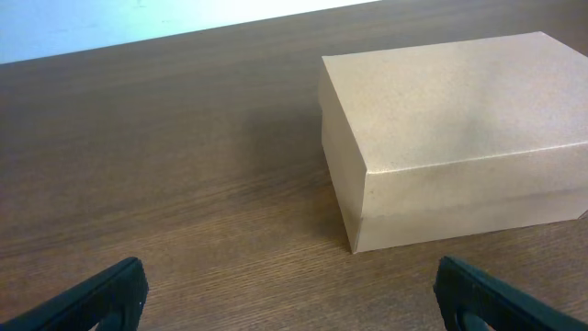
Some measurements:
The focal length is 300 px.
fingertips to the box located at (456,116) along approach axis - 4 in
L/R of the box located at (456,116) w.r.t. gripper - right
